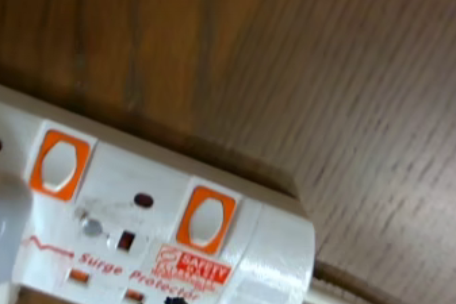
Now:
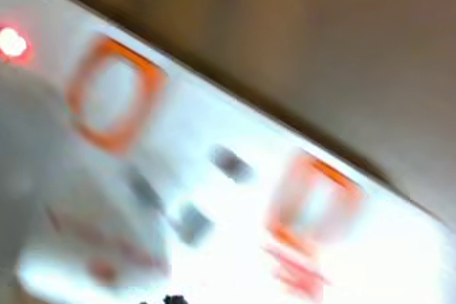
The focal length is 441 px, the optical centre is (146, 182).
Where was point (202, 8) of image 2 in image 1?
[122, 92]
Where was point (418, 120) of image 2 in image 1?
[296, 146]
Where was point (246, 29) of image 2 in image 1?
[155, 100]
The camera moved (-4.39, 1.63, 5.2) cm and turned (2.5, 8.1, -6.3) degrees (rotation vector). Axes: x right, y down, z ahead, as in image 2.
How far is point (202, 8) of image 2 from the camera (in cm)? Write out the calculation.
Match in image 1: (122, 92)
Lens distortion: small
With the camera's turn undone = (122, 92) rotated by (-2.5, -8.1, 6.3) degrees = (68, 105)
Shift in x = 68 - 202 = -134 px
Pixels from centre = 68 - 146 = -78 px
Depth = (focal length · move right - pixels from centre · move ahead) / shift = (441 · (-4.39) - (-78) · 5.2) / (-134) = (-1935.99 - (-405.6)) / (-134) = -1530.39 / (-134) = 11.4 cm
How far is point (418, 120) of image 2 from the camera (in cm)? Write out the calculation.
Match in image 1: (296, 146)
Lens distortion: small
With the camera's turn undone = (296, 146) rotated by (-2.5, -8.1, 6.3) degrees = (231, 179)
Shift in x = 231 - 418 = -187 px
Pixels from centre = 231 - 146 = 85 px
Depth = (focal length · move right - pixels from centre · move ahead) / shift = (441 · (-4.39) - 85 · 5.2) / (-187) = (-1935.99 - 442) / (-187) = -2377.99 / (-187) = 12.7 cm
